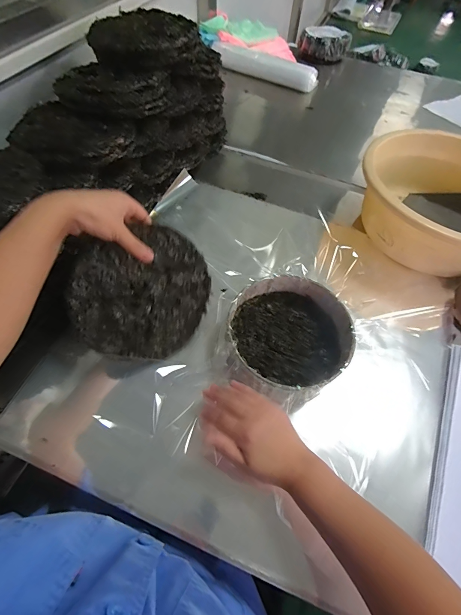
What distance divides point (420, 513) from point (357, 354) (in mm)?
230

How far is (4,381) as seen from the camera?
490mm

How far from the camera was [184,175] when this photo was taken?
715 mm

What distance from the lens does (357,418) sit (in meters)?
0.497

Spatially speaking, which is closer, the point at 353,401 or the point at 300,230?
the point at 353,401

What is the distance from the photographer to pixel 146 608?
0.254 m

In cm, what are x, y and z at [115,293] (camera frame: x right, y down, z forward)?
(-16.2, -2.0, 45.1)

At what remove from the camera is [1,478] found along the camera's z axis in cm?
97.1

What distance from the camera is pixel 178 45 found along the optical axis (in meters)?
0.557

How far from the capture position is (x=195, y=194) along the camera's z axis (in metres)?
0.723

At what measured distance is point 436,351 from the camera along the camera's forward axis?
54.9 cm

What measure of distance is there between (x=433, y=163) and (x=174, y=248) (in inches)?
25.00

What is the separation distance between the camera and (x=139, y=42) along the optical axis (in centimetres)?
53.8

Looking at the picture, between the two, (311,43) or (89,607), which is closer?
(89,607)

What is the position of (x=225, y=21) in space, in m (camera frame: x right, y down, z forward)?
(-0.018, -1.066, 1.190)

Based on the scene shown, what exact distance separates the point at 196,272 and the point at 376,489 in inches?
15.65

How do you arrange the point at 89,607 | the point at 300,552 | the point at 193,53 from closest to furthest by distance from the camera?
the point at 89,607
the point at 300,552
the point at 193,53

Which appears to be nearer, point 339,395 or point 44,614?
point 44,614

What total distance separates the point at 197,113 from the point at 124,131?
0.758 ft

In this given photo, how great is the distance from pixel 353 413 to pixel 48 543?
16.52 inches

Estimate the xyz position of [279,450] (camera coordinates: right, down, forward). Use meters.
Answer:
(0.058, 0.167, 0.372)

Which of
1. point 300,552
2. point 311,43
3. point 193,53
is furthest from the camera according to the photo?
point 311,43

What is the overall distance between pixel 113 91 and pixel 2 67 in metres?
0.216
